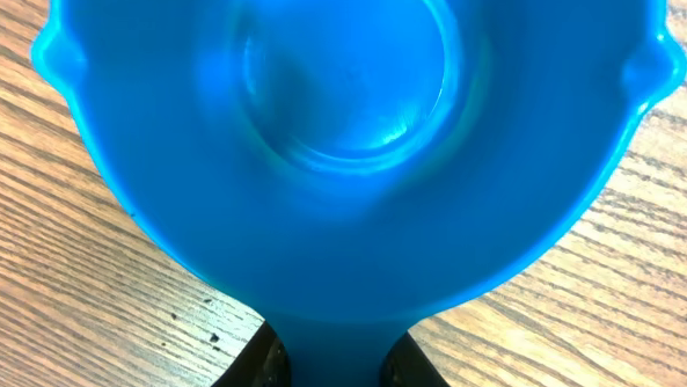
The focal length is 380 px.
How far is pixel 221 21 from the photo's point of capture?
0.094 m

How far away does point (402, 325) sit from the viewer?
6.9cm

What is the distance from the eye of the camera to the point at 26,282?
126 millimetres

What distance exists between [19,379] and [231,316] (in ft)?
0.292

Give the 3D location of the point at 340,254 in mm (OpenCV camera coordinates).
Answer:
(-1, 14, 85)

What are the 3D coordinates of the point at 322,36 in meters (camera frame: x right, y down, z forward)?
(-0.005, -0.041, 0.098)

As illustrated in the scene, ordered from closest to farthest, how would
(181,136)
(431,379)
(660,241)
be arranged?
(431,379) < (181,136) < (660,241)

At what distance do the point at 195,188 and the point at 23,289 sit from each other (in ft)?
0.314

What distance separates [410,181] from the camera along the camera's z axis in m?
0.100

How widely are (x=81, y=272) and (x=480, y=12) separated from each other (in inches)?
5.64

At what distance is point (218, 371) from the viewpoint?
5.11 inches

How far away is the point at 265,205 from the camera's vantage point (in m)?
0.093

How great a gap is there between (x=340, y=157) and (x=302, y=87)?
0.070 ft

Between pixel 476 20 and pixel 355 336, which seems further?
pixel 476 20

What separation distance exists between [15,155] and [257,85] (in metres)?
0.081

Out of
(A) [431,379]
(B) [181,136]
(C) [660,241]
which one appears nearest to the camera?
(A) [431,379]

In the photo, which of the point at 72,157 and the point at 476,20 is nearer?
the point at 476,20

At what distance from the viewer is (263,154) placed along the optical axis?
10.3 centimetres

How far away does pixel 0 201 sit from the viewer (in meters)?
0.119

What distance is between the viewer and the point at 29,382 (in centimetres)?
13.7

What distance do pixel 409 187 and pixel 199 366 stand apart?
0.318 feet

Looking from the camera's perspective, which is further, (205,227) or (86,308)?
(86,308)

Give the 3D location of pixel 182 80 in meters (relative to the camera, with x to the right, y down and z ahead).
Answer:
(-0.038, -0.027, 0.088)
